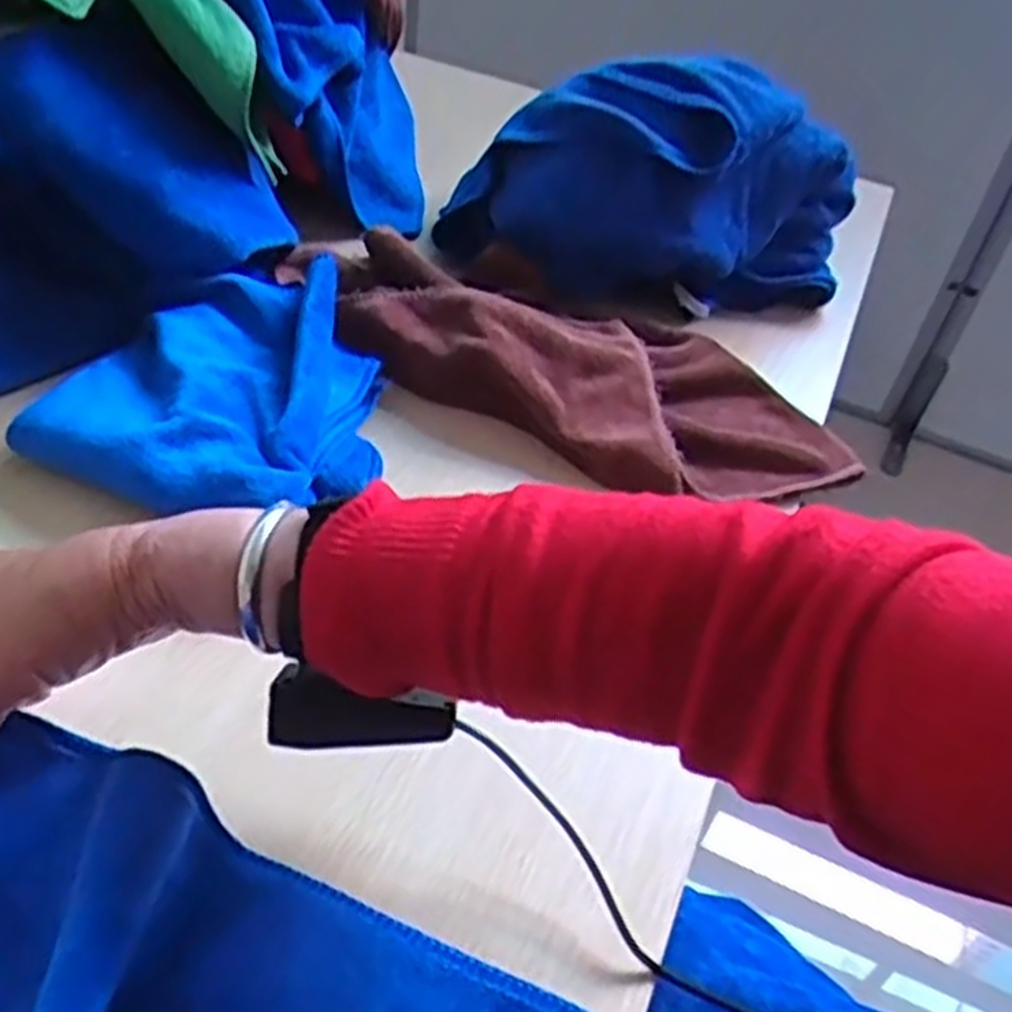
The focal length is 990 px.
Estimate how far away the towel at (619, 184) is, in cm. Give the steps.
Edge pixels: (434, 224), (837, 284)
Physical span ≈ 28.5 cm
Apparent span = √((837 - 434)² + (284 - 224)²) = 407 px
Distance from the camera = focal length · physical span / apparent span = 990 · 28.5 / 407 = 69.3 cm
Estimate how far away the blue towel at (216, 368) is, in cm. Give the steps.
Edge pixels: (7, 440), (381, 373)
Physical span ≈ 20.8 cm
Apparent span = √((381 - 7)² + (440 - 373)²) = 380 px
Distance from the camera = focal length · physical span / apparent span = 990 · 20.8 / 380 = 54.2 cm
